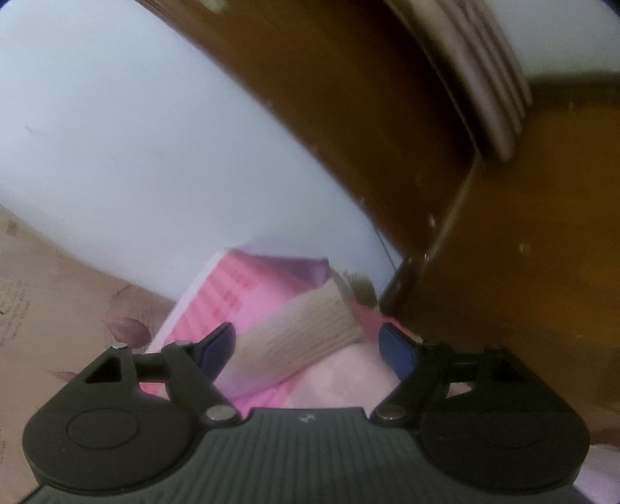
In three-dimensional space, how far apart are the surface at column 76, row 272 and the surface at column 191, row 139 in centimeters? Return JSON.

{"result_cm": 29.4}

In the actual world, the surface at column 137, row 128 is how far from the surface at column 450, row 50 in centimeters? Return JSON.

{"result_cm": 73.0}

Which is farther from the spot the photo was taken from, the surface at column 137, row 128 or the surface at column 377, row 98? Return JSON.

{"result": "surface at column 377, row 98"}

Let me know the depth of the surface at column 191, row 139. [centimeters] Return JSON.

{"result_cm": 42.0}

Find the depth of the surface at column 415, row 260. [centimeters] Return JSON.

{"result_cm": 81.2}

